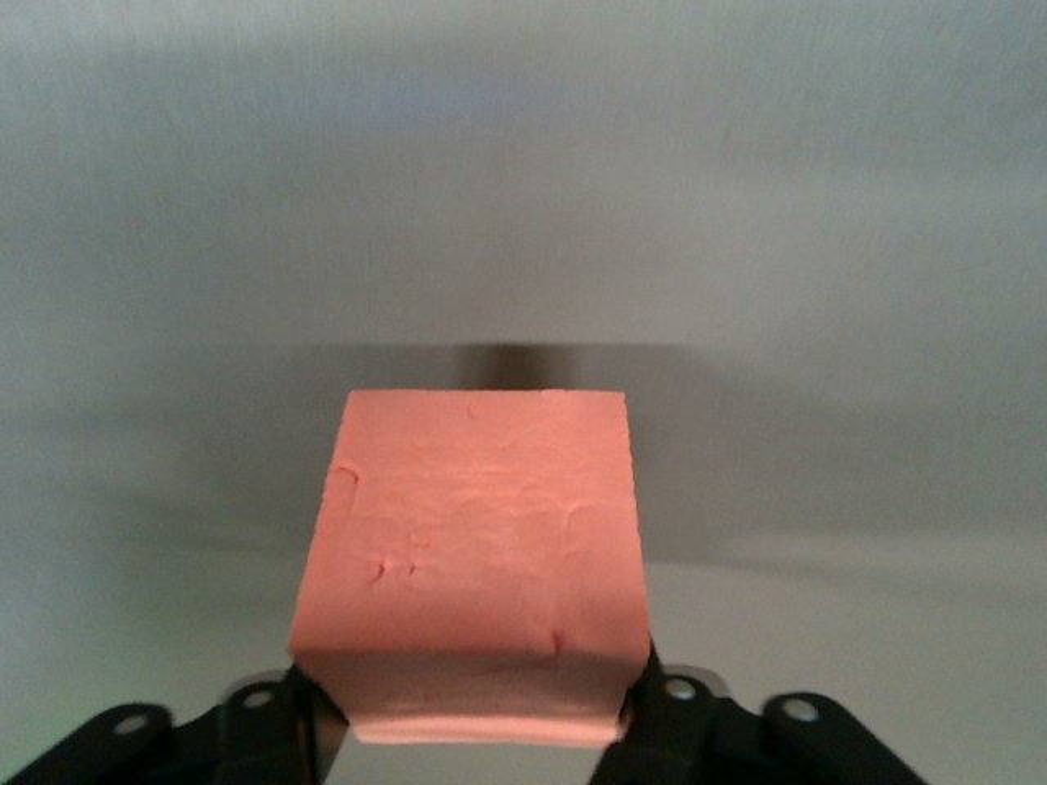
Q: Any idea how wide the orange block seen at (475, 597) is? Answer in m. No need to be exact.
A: My estimate is 0.06m.
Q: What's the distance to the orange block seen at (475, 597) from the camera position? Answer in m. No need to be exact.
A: I'd estimate 0.12m.
